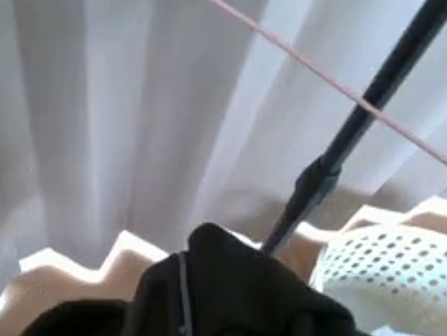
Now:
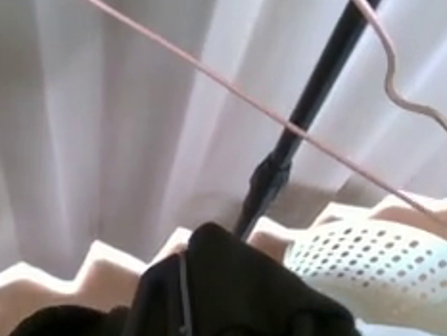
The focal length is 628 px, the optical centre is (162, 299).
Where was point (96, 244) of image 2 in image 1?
[124, 235]
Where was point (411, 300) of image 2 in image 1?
[441, 310]
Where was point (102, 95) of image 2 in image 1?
[143, 84]
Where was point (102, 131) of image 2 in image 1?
[140, 121]
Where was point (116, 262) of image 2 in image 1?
[142, 253]
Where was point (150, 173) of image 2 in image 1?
[185, 166]
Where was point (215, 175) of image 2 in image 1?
[250, 172]
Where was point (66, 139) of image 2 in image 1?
[103, 127]
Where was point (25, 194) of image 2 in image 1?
[58, 181]
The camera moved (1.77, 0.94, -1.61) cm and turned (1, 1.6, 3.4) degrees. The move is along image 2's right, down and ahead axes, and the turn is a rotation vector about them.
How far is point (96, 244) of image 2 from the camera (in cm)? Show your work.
In image 1: (124, 235)
Lens distortion: small
Without the rotation = (124, 235) rotated by (-1, -1.6, -3.4) degrees = (103, 249)
Parallax in x = 103 - 96 = 7 px, too small to triangulate
Depth: about 141.9 cm
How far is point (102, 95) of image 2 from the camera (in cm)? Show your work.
In image 1: (143, 84)
Lens distortion: small
Without the rotation = (143, 84) rotated by (-1, -1.6, -3.4) degrees = (113, 98)
Parallax in x = 113 - 102 = 11 px
Pixels from centre = 113 - 162 = -49 px
Depth = (focal length * move right - pixels from centre * move ahead) / parallax = (628 * 1.77 - (-49) * (-1.61)) / 11 = (1111.56 - 78.89) / 11 = 1032.67 / 11 = 93.9 cm
